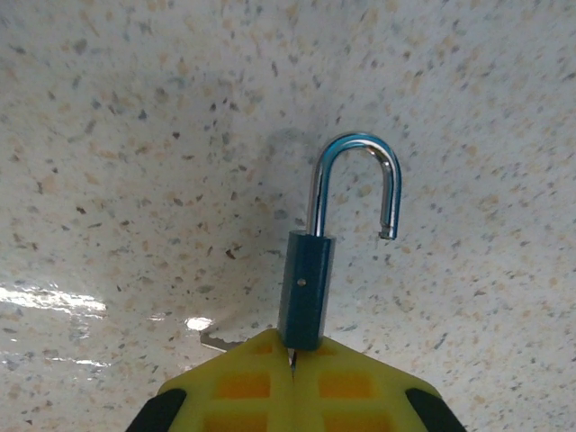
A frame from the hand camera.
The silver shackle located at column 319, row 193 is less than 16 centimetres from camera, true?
yes

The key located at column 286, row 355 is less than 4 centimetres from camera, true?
no

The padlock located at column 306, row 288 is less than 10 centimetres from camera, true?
yes

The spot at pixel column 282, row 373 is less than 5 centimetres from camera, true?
no

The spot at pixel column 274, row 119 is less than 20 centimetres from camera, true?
yes

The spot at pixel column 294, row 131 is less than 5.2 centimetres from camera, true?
no

